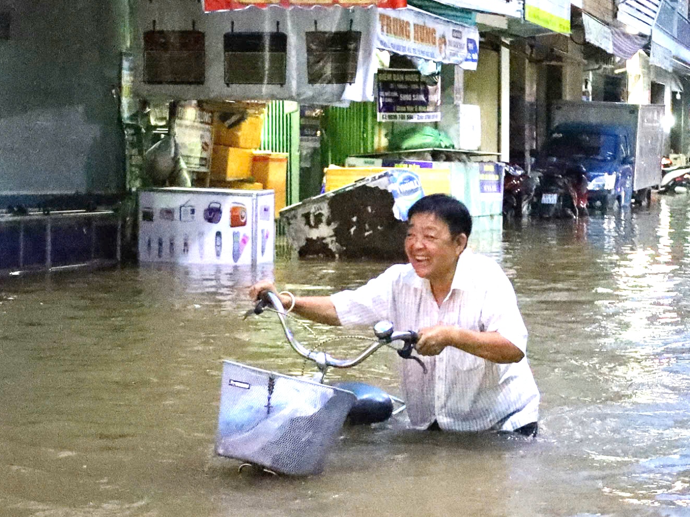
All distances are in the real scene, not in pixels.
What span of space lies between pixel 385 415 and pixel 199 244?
851 centimetres

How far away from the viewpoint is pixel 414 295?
18.4 feet

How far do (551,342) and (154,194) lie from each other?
6537 mm

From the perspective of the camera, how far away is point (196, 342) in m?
8.83

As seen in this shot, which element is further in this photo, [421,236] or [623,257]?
[623,257]

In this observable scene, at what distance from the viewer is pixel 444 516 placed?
4.63m

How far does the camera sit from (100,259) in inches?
577

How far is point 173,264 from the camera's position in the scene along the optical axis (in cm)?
1436

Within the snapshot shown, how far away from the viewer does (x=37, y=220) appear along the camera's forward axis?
13548 millimetres

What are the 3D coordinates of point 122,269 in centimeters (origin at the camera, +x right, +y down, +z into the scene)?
(-215, 11, 1389)

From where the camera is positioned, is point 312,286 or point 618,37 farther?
point 618,37

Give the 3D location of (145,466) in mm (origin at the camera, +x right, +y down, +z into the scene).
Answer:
(-747, 785, 5402)

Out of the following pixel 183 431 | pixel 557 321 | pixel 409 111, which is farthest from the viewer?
pixel 409 111

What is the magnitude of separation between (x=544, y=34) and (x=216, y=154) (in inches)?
613

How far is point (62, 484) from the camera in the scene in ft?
16.8

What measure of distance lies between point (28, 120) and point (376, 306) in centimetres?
858

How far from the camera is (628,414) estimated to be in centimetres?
649

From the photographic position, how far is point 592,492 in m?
4.96

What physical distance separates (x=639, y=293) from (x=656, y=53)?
30.9 meters

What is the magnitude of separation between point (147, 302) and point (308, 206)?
4773 mm

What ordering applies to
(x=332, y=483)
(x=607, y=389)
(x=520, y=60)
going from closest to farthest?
(x=332, y=483) < (x=607, y=389) < (x=520, y=60)

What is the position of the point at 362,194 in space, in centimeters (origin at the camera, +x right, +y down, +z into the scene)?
(19, -69, 1523)

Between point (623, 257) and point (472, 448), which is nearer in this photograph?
point (472, 448)
